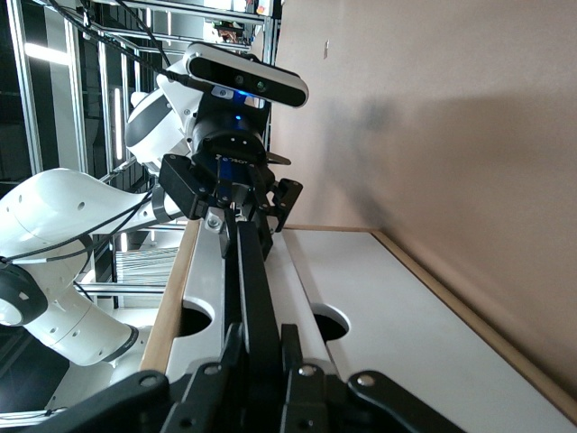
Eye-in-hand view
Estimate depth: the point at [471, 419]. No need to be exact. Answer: In camera coordinates, the point at [471, 419] has a depth of 6in.
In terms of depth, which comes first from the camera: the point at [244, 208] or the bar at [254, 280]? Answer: Of the point at [244, 208] and the bar at [254, 280], the one in front from the camera's view is the bar at [254, 280].
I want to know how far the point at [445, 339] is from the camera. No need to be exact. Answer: The point at [445, 339] lies at roughly 8in from the camera.
